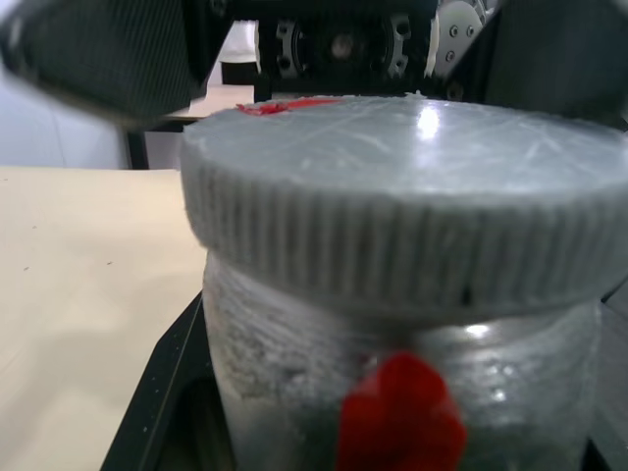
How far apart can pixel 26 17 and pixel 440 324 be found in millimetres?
88

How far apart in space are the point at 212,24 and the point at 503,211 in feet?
0.296

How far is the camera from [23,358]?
277 millimetres

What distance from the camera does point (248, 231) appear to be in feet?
0.206

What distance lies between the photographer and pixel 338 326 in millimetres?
63

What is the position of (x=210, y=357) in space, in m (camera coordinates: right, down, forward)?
(-0.019, 0.022, 0.070)

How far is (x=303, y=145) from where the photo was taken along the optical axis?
6.9 centimetres

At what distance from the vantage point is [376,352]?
0.062m

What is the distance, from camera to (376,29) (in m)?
0.116

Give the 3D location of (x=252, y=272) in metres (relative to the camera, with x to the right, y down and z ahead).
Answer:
(-0.011, 0.006, 0.067)

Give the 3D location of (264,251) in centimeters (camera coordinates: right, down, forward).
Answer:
(-0.8, 0.2, 6.3)

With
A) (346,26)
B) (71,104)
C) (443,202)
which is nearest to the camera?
(443,202)

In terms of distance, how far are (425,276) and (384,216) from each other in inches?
0.43

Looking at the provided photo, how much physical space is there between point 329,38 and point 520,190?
0.089 metres

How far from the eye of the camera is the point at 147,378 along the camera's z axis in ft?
0.212

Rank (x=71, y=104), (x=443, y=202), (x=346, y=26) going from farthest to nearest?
(x=346, y=26) → (x=71, y=104) → (x=443, y=202)

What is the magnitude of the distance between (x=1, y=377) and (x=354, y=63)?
307 mm

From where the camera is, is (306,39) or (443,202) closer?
(443,202)

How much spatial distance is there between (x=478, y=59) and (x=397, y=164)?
6.1 cm

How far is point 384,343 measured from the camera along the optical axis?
0.061 meters

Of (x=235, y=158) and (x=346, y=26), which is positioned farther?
(x=346, y=26)

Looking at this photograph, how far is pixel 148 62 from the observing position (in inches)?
3.36

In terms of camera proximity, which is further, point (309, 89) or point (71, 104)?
point (309, 89)
